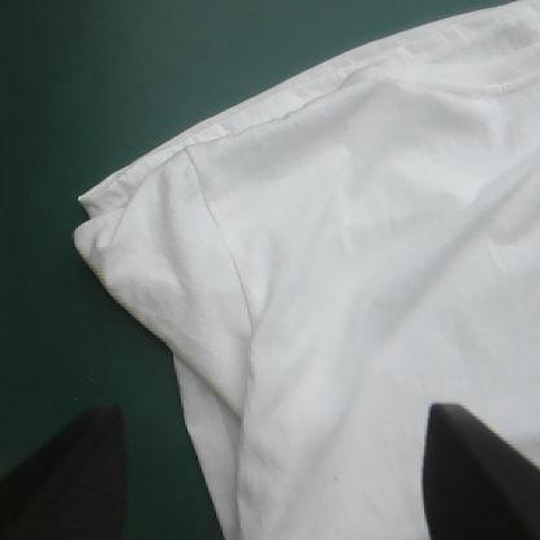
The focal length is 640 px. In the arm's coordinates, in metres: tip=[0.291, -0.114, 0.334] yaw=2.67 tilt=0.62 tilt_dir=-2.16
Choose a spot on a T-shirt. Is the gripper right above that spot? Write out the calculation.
T-shirt: at (449, 215)
Going straight down, the gripper lands at: (244, 448)
Offset right in the picture ≈ 0.131 m
Offset up in the picture ≈ 0.137 m
Picture right, in the arm's axes = (cos(yaw), sin(yaw)) = (cos(2.67), sin(2.67)) = (-0.891, 0.454)
Picture up, in the arm's axes = (-sin(yaw), cos(yaw)) = (-0.454, -0.891)
Move = offset right * picture right + offset up * picture up = 0.131 * (-0.891, 0.454) + 0.137 * (-0.454, -0.891) = (-0.179, -0.063) m
Goal = tip + move = (0.291, -0.114) + (-0.179, -0.063) = (0.112, -0.177) m
Length of the move = sqrt((-0.179)^2 + (-0.063)^2) = 0.190 m
Lined up (within 0.02 m)? 0.190 >= 0.02, so no
